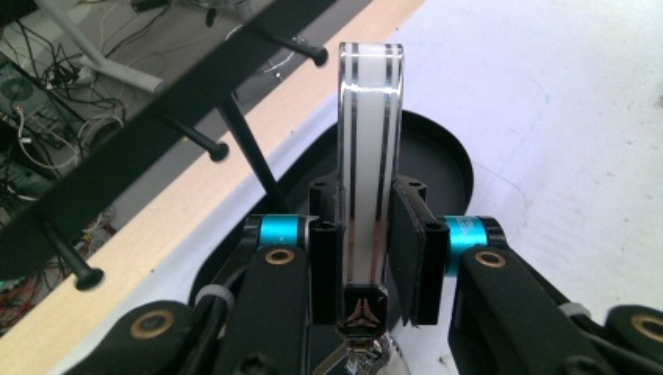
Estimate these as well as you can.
the small emblem at (361, 308) range from camera:
105 mm
depth to the flat white-and-chrome key fob at (369, 157):
95 mm
the point at (507, 88) → the small emblem at (361, 308) length:
346 mm
